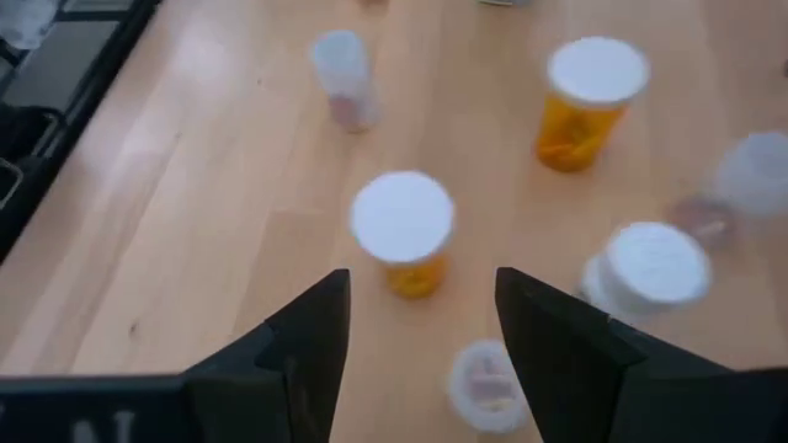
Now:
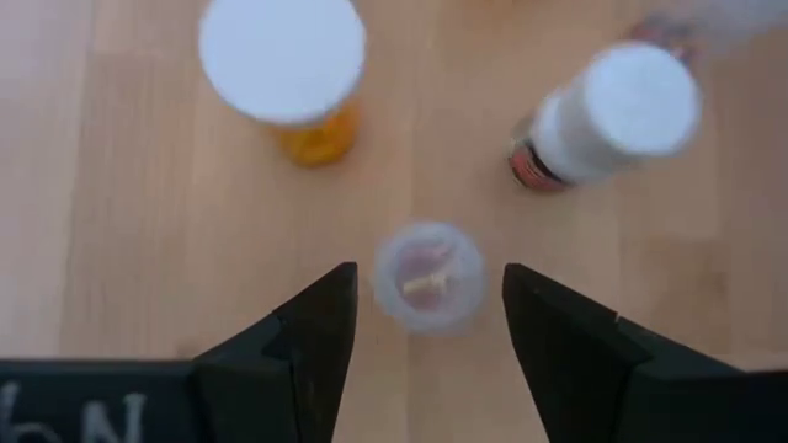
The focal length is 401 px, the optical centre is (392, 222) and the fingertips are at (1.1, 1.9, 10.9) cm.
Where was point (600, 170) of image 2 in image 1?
[639, 313]
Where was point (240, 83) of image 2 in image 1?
[374, 237]
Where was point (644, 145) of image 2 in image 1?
[666, 297]
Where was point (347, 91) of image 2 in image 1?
[439, 247]
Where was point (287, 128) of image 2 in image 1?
[395, 268]
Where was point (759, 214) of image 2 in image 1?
out of view
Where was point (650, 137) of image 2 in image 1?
[669, 291]
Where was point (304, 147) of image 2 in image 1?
[405, 283]
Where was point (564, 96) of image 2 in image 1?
[600, 258]
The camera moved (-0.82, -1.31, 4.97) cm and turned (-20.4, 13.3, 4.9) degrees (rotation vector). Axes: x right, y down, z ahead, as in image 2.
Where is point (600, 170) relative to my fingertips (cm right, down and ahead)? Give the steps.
In image 1: (639, 313)
Lens distortion: small
Without the rotation = (639, 313) rotated by (20.4, -13.3, -4.9) degrees = (523, 151)
Parallax in x = 523 - 600 = -77 px
Pixels from centre = 523 - 392 = 131 px
Depth = (focal length × move right - pixels from centre × move ahead) / parallax = (401 × (-0.82) - 131 × 4.97) / (-77) = (-328.82 - 651.07) / (-77) = -979.89 / (-77) = 12.7 cm
Right of the camera = (x - centre x) × depth / focal length = (600 - 392) × 12.7 / 401 = 6.6 cm
Down from the camera = (y - centre y) × depth / focal length = (170 - 222) × 12.7 / 401 = -1.6 cm
Offset = (right, down, depth) - fingertips = (6.6, -1.6, 12.7) - (1.1, 1.9, 10.9) = (5.5, -3.5, 1.8) cm
If I closed now, would that point be between the fingertips? no
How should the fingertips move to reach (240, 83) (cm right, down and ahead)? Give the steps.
In image 1: (374, 237)
Lens distortion: small
Without the rotation = (374, 237) rotated by (20.4, -13.3, -4.9) degrees = (268, 93)
Parallax in x = 268 - 240 = 28 px
Pixels from centre = 268 - 392 = -124 px
Depth = (focal length × move right - pixels from centre × move ahead) / parallax = (401 × (-0.82) - (-124) × 4.97) / 28 = (-328.82 - (-616.28)) / 28 = 287.46 / 28 = 10.3 cm
Right of the camera = (x - centre x) × depth / focal length = (240 - 392) × 10.3 / 401 = -3.9 cm
Down from the camera = (y - centre y) × depth / focal length = (83 - 222) × 10.3 / 401 = -3.6 cm
Offset = (right, down, depth) - fingertips = (-3.9, -3.6, 10.3) - (1.1, 1.9, 10.9) = (-5.0, -5.5, -0.6) cm
If I closed now, would that point be between the fingertips? no
